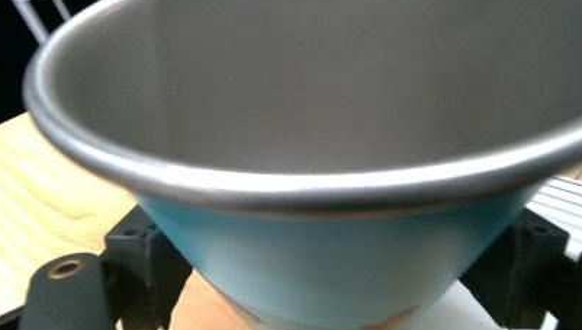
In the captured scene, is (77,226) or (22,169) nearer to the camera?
(77,226)

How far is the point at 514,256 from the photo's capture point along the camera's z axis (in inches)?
2.67

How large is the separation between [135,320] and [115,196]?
20.9cm

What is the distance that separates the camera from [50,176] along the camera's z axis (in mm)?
275

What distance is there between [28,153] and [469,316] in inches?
15.30

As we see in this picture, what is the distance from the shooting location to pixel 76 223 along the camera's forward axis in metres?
0.234

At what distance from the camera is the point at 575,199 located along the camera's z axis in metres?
0.214

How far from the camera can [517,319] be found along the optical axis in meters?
0.071

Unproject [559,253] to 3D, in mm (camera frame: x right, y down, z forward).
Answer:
(56, 19, 66)

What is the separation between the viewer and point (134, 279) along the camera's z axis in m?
0.068

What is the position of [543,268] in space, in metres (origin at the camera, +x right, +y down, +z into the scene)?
(0.054, 0.022, 0.067)

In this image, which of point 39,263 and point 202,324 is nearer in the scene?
point 202,324

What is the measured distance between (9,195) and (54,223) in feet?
0.216

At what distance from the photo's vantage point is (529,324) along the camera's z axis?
72mm

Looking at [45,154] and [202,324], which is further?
[45,154]

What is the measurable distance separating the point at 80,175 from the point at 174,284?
253mm

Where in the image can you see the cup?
[330,268]

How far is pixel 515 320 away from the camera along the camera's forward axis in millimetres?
71
